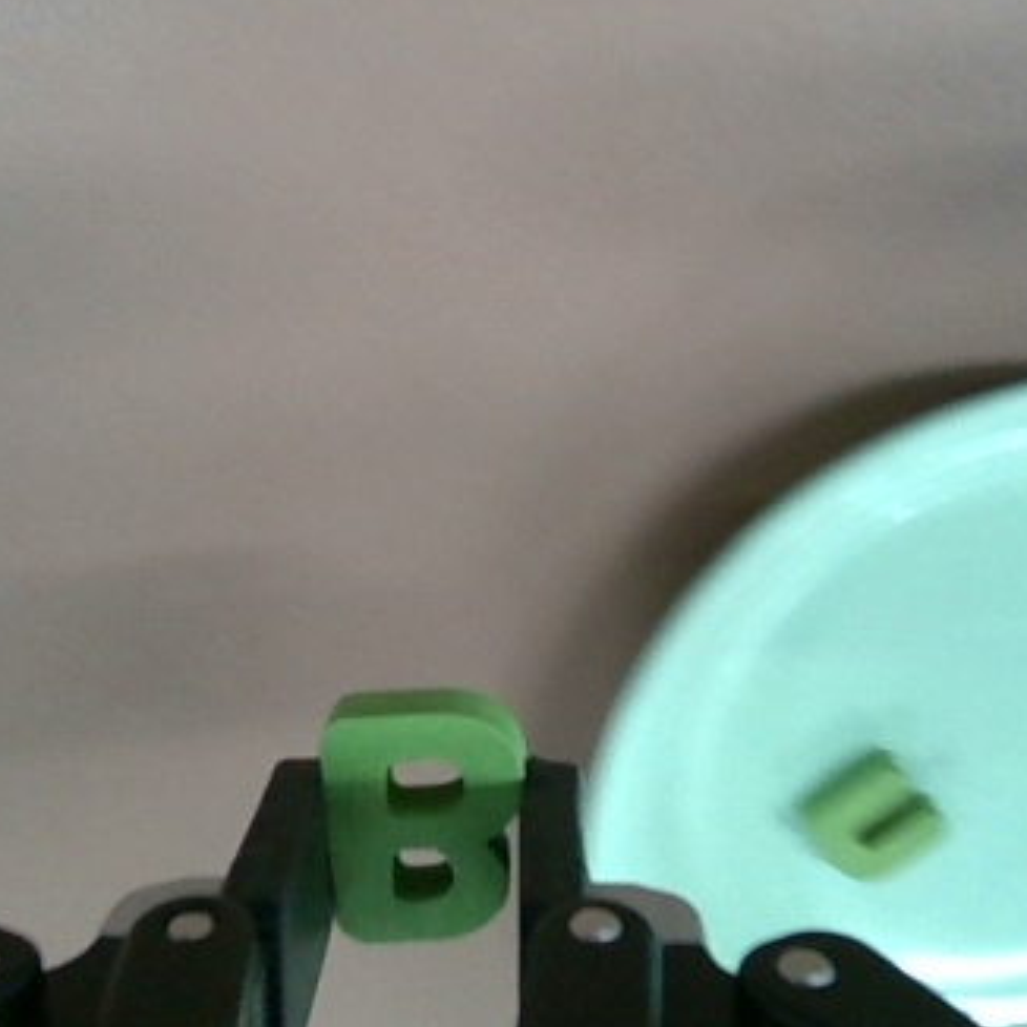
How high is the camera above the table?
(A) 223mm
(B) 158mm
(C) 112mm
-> (A) 223mm
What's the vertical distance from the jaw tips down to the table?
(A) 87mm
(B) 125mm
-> (A) 87mm
